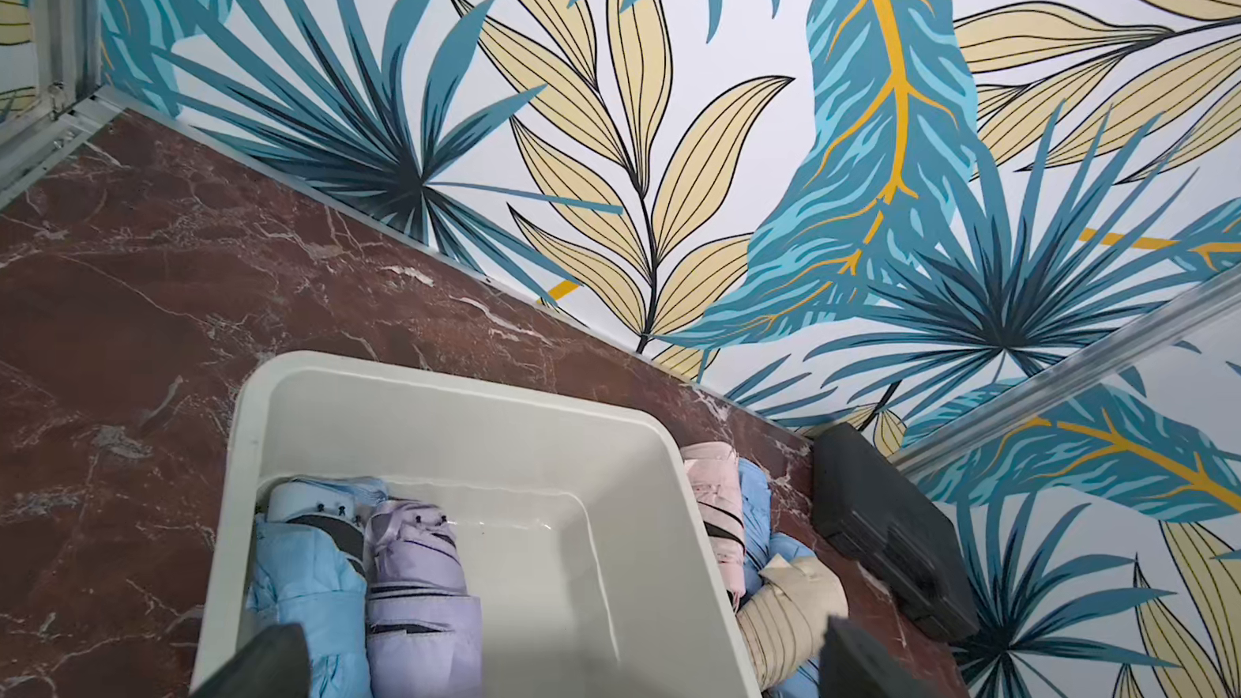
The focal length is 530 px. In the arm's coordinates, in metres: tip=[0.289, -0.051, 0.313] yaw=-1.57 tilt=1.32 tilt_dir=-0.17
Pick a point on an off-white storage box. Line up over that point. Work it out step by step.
Off-white storage box: at (619, 674)
Spot straight below the gripper: below the picture
Gap right in the picture: about 0.226 m
Gap up in the picture: about 0.089 m
Picture right, in the arm's axes = (cos(yaw), sin(yaw)) = (cos(-1.57), sin(-1.57)) = (0.001, -1.000)
Picture up, in the arm's axes = (-sin(yaw), cos(yaw)) = (1.000, 0.001)
Move = gap right * picture right + gap up * picture up = 0.226 * (0.001, -1.000) + 0.089 * (1.000, 0.001) = (0.089, -0.226) m
Target = tip + move = (0.289, -0.051) + (0.089, -0.226) = (0.378, -0.277) m
Length of the move = sqrt(0.089^2 + (-0.226)^2) = 0.243 m
Lined up before the move (within 0.02 m)? 0.243 >= 0.02, so no
